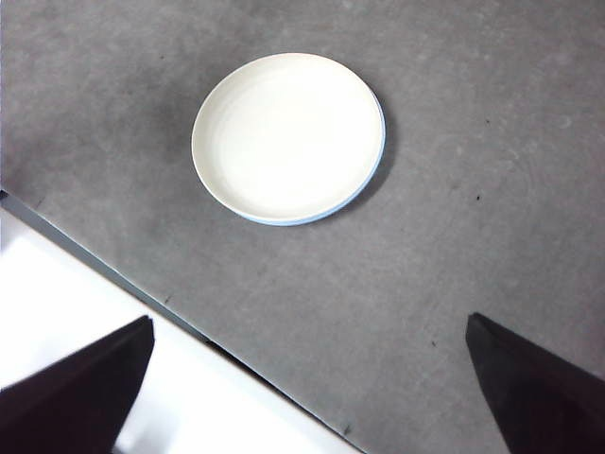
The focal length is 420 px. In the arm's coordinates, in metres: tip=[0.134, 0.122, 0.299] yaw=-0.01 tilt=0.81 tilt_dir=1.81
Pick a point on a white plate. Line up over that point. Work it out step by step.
White plate: pixel (288, 134)
Going straight down, the gripper lands at: (389, 382)
Error right in the picture ≈ -0.092 m
Error up in the picture ≈ 0.257 m
Picture right, in the arm's axes = (cos(yaw), sin(yaw)) = (cos(-0.01), sin(-0.01)) = (1.000, -0.010)
Picture up, in the arm's axes = (-sin(yaw), cos(yaw)) = (0.010, 1.000)
Move = error right × picture right + error up × picture up = -0.092 × (1.000, -0.010) + 0.257 × (0.010, 1.000) = (-0.089, 0.258) m
New position = tip + move = (0.134, 0.122) + (-0.089, 0.258) = (0.045, 0.380) m
Length of the move = √((-0.089)² + 0.258²) = 0.273 m
Lined up before moving (within 0.02 m)? 0.273 ≥ 0.02, so no
